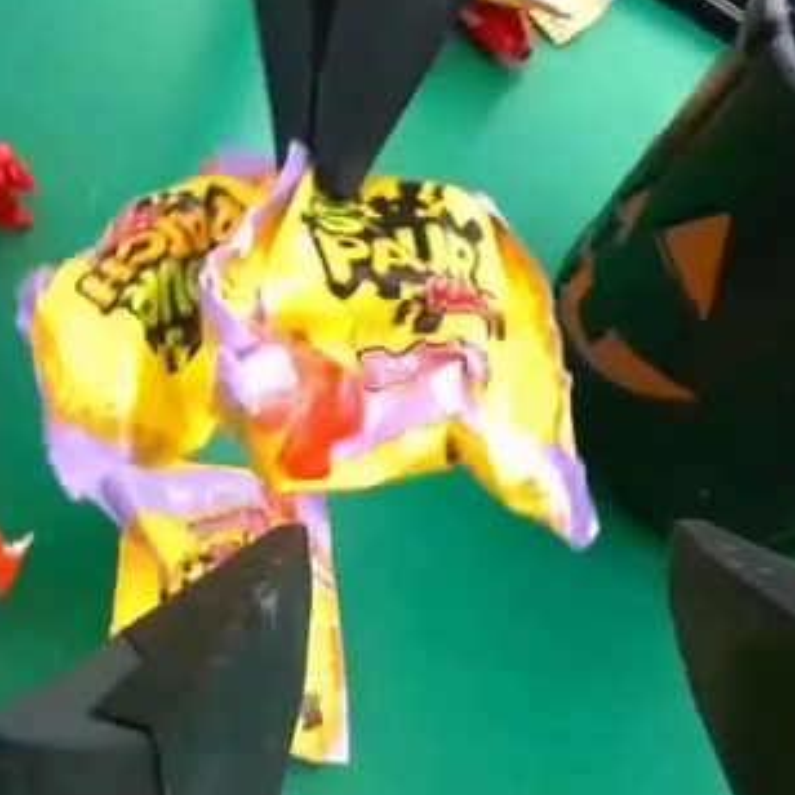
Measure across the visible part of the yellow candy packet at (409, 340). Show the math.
True size ≈ 5.9 cm
Opposite edges: (202, 302), (563, 369)
Apparent size = √((563 - 202)² + (369 - 302)²) = 367 px
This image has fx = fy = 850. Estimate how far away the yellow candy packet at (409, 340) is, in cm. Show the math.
Depth = focal length × true size / apparent size = 850 × 5.9 / 367 = 13.7 cm
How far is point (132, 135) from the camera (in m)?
0.276
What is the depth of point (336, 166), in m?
0.134
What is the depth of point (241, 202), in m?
0.146
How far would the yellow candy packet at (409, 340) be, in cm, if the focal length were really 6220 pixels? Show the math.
Depth = focal length × true size / apparent size = 6220 × 5.9 / 367 = 100.0 cm
